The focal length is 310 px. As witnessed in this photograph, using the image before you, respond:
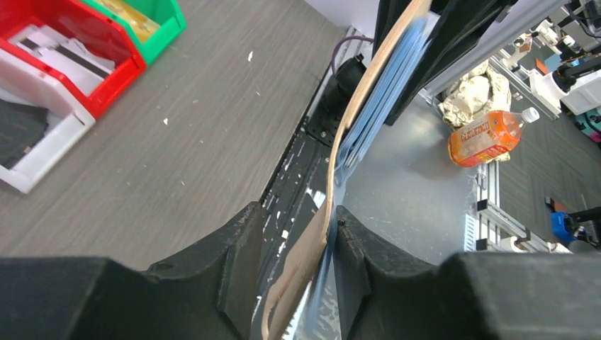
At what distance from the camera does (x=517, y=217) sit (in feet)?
7.604

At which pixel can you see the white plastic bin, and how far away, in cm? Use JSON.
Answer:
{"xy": [49, 152], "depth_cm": 36.4}

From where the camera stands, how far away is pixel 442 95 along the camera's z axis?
0.891m

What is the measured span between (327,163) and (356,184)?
0.244ft

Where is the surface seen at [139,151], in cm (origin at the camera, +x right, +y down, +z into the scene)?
(-23.6, -3.0, 44.5)

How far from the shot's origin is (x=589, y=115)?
350.6cm

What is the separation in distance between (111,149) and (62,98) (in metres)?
0.087

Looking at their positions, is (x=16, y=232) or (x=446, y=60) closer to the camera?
(x=446, y=60)

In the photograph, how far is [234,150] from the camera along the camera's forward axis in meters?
0.519

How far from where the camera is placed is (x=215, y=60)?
1.876ft

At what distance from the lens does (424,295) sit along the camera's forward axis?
1.74 inches

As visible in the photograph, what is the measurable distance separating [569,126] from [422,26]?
4.721 metres

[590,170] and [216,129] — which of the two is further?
[590,170]

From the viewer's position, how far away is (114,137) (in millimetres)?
437

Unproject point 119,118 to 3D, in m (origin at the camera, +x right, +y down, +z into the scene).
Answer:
(-0.267, -0.079, 0.449)

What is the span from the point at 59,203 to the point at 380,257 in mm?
437

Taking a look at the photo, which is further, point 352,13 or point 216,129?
point 352,13

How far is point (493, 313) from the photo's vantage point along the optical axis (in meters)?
0.030
